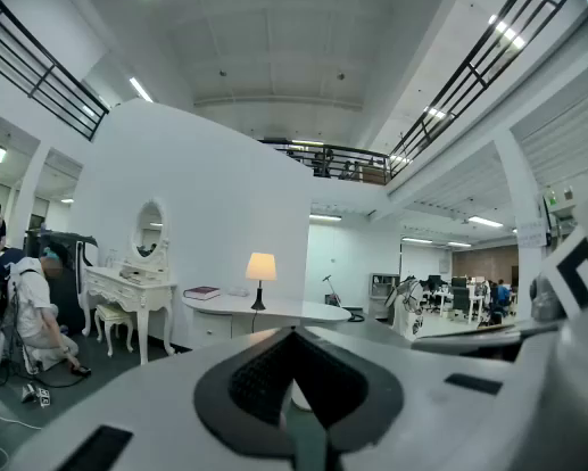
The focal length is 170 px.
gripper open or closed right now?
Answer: Can't tell for sure from this view
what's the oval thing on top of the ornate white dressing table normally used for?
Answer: Looking at your reflection
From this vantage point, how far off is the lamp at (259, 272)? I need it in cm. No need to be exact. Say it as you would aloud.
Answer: one hundred two centimetres
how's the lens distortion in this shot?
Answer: It's a strong wide-angle view, with straight lines like the railings and walls looking bent or tilted.
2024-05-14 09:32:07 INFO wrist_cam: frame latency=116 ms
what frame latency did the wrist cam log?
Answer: The wrist cam logged a frame latency of 116 ms.
